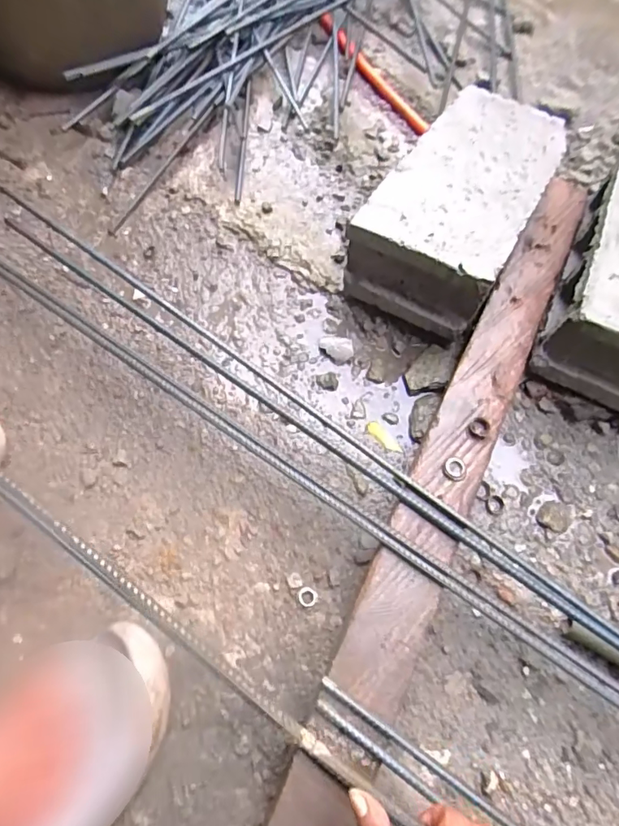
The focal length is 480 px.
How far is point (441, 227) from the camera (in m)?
0.658
